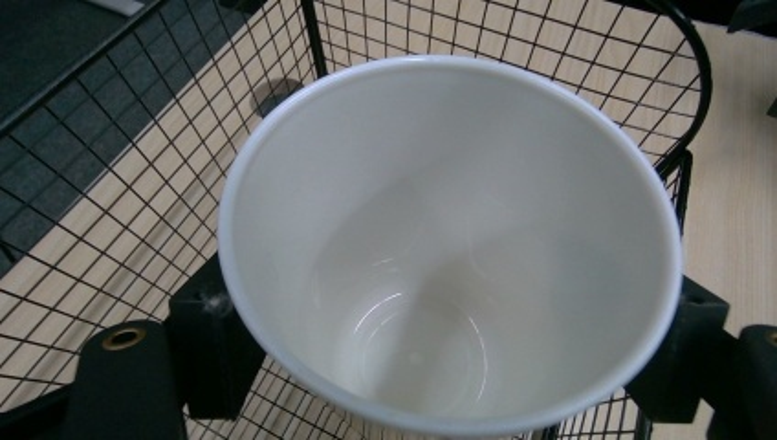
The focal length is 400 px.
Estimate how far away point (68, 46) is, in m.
1.353
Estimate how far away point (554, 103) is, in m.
0.067
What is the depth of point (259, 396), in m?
0.226
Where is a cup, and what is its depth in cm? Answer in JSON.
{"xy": [449, 239], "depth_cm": 10.4}
